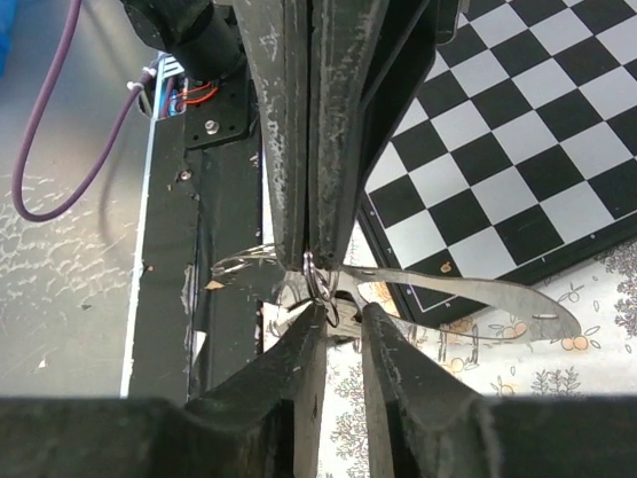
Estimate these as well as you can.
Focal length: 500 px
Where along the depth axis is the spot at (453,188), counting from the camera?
I'd estimate 36.9 cm.
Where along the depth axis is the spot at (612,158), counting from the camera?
I'd estimate 33.6 cm.
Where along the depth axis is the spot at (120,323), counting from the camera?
I'd estimate 45.3 cm.
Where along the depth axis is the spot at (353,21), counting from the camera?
I'd estimate 10.1 cm.
